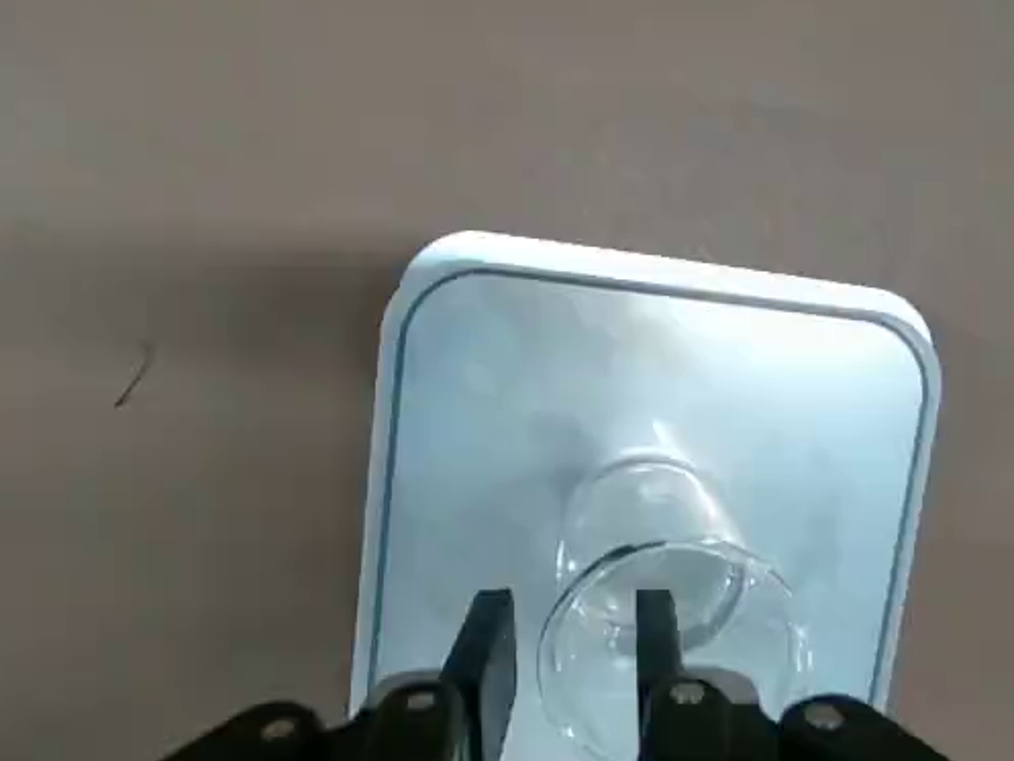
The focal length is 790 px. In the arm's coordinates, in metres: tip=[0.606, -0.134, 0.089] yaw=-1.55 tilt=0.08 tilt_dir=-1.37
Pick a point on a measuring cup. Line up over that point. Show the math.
Measuring cup: at (596, 655)
Going straight down, the gripper lands at: (575, 542)
Error right in the image ≈ 0.004 m
Error up in the image ≈ -0.027 m
Image right, in the arm's axes = (cos(yaw), sin(yaw)) = (cos(-1.55), sin(-1.55)) = (0.021, -1.000)
Image up, in the arm's axes = (-sin(yaw), cos(yaw)) = (1.000, 0.021)
Move = error right × image right + error up × image up = 0.004 × (0.021, -1.000) + (-0.027) × (1.000, 0.021) = (-0.027, -0.005) m
Target = tip + move = (0.606, -0.134) + (-0.027, -0.005) = (0.579, -0.139) m
Distance to move = √((-0.027)² + (-0.005)²) = 0.027 m
Lined up to begin with (within 0.02 m)? 0.027 ≥ 0.02, so no
